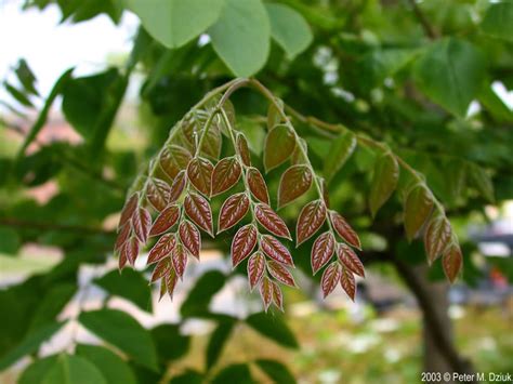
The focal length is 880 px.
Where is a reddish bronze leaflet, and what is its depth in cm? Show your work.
Location: (310, 221)
Edges: (297, 246), (320, 200)
Span in pixels = sqrt((320 - 297)^2 + (246 - 200)^2) = 51 px
Actual span ≈ 2.4 cm
Distance = focal length * actual span / span in pixels = 880 * 2.4 / 51 = 41.4 cm
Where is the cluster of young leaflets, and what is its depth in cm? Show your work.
Location: (254, 211)
Edges: (134, 195), (449, 227)
Span in pixels = sqrt((449 - 134)^2 + (227 - 195)^2) = 317 px
Actual span ≈ 14.5 cm
Distance = focal length * actual span / span in pixels = 880 * 14.5 / 317 = 40.3 cm
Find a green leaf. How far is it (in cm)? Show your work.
Location: (44, 111)
Edges: (17, 159), (70, 68)
Span in pixels = sqrt((70 - 17)^2 + (159 - 68)^2) = 105 px
Actual span ≈ 6.4 cm
Distance = focal length * actual span / span in pixels = 880 * 6.4 / 105 = 53.6 cm
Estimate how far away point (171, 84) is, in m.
0.694
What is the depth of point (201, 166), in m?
0.397
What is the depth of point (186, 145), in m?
0.430
